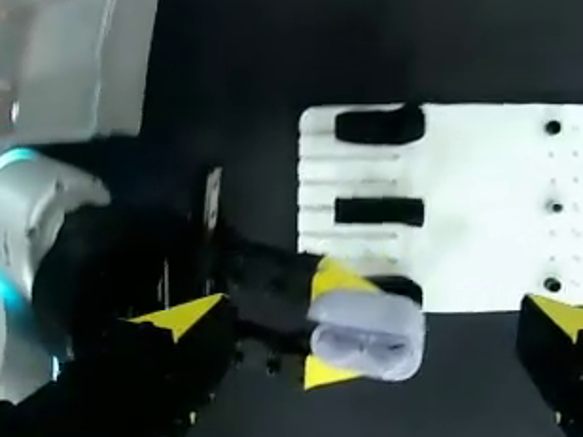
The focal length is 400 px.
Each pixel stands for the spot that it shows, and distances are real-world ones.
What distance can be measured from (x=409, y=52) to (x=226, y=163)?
0.601 feet

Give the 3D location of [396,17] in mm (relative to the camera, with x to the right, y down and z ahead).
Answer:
(80, -163, 288)

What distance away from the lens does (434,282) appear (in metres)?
0.285

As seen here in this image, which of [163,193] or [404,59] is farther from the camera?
[163,193]

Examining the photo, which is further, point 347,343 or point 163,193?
point 163,193

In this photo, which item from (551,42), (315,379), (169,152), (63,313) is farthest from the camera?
(169,152)

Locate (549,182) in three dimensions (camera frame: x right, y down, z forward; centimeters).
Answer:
(18.6, -2.2, 24.8)

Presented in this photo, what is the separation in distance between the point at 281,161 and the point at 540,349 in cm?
27.3

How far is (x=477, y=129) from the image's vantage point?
10.48 inches

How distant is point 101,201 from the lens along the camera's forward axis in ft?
0.816

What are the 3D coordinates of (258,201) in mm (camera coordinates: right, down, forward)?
(-28, -14, 342)

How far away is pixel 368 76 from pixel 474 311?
0.665 feet

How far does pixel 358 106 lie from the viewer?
0.304 meters

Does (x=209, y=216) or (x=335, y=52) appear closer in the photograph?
(x=209, y=216)

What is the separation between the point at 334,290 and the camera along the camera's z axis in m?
0.164

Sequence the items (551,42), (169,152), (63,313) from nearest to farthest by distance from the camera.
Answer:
(63,313) → (551,42) → (169,152)

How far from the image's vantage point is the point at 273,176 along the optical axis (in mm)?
335

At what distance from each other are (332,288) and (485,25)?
0.787 feet

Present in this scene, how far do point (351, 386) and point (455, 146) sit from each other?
0.217m

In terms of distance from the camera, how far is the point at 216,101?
353mm

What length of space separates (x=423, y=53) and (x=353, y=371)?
23.8 cm

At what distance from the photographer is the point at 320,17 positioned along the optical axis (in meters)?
0.313

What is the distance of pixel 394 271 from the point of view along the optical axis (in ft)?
0.970
